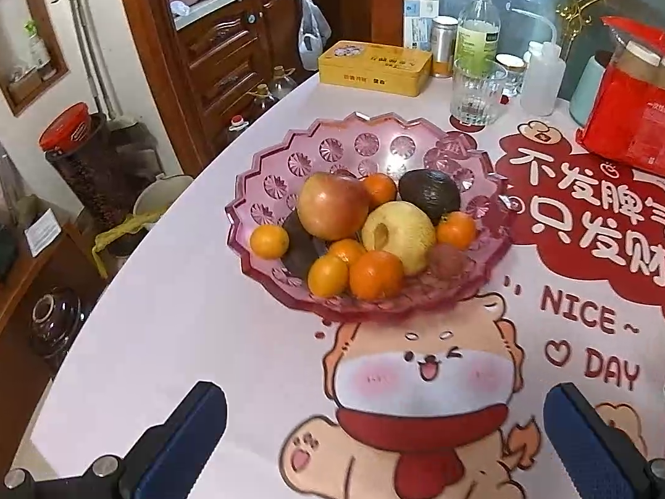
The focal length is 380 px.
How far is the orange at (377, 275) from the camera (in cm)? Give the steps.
Real size: about 4.5 cm
Endpoints: (349, 275), (403, 275)
Size in the image = 403 - 349 = 54 px
Distance from the camera = focal length * real size / size in the image = 380 * 4.5 / 54 = 31.7 cm
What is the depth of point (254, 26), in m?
1.279
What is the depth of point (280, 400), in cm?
30.9
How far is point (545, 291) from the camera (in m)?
0.373
